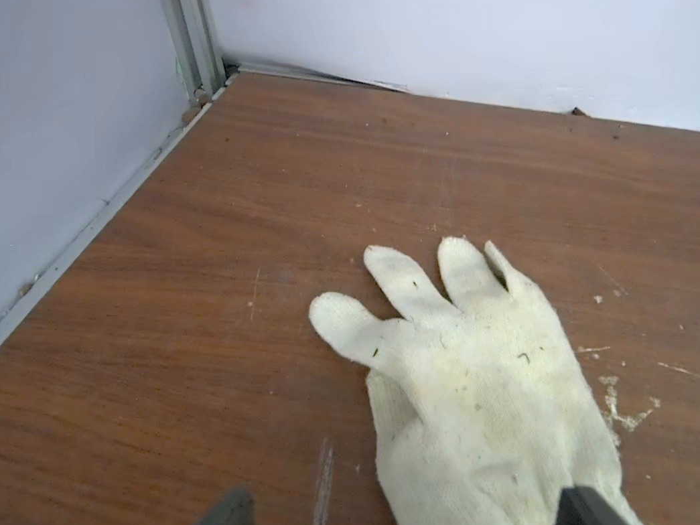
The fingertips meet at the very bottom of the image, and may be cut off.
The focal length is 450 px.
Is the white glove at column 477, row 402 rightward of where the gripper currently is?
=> yes
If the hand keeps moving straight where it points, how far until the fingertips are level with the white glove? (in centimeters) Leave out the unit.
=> 9.7
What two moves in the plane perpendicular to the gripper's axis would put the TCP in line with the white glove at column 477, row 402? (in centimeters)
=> right by 3.6 / down by 6.5
